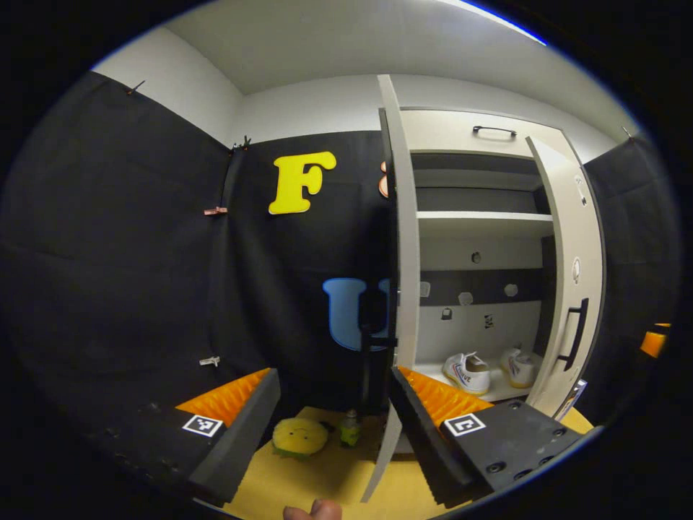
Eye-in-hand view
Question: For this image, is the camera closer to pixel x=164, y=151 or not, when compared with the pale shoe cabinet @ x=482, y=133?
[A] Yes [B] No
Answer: B

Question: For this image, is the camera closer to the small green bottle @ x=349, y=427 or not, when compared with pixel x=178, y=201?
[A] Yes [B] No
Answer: A

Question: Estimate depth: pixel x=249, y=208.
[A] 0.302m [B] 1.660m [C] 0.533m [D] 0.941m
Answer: D

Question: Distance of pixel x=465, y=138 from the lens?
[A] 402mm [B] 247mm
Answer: A

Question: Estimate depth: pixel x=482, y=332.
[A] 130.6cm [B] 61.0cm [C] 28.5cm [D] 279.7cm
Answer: B

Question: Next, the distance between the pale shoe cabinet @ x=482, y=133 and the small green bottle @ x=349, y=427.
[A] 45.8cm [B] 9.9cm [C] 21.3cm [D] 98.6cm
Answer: D

